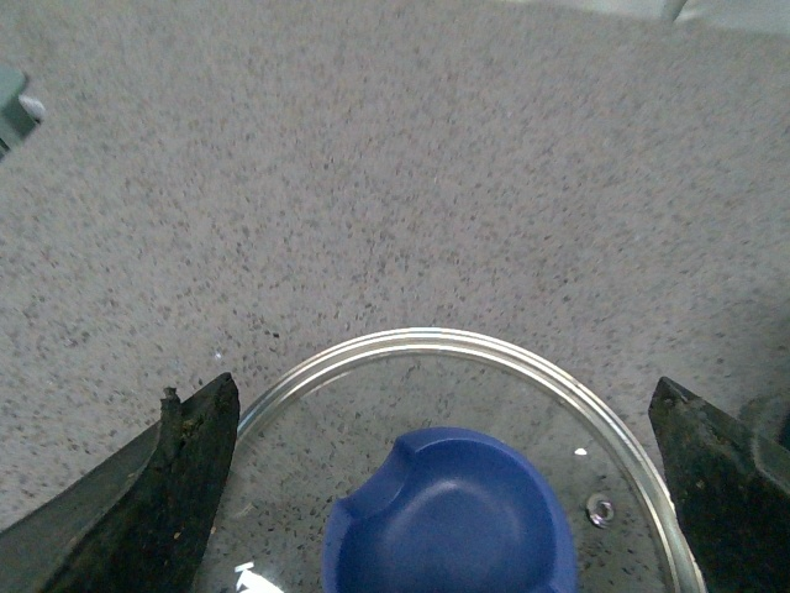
Query: Horizontally, does moving the gripper right lead toward the lid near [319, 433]?
Options: Yes | No
Result: No
Query: The lid is the target. Which way does the blue plate near [457, 515] have to move in the image to reach it, right or left?
Options: right | left
Result: left
Query: Depth check: is the lid closer to or farther from the camera than the blue plate near [457, 515] is? Answer closer or farther.
Options: closer | farther
Result: farther
